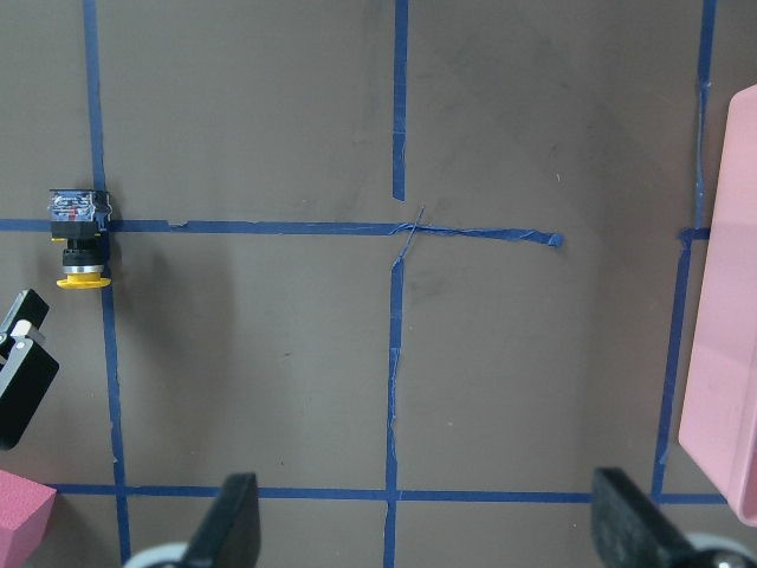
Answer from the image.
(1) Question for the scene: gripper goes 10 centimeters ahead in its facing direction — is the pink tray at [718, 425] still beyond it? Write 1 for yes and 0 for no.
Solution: 1
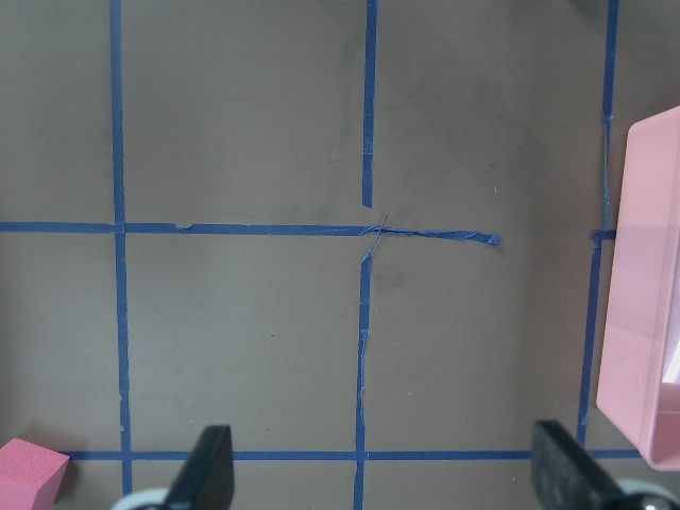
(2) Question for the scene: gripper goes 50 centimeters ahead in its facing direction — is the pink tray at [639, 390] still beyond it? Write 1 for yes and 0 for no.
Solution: 0
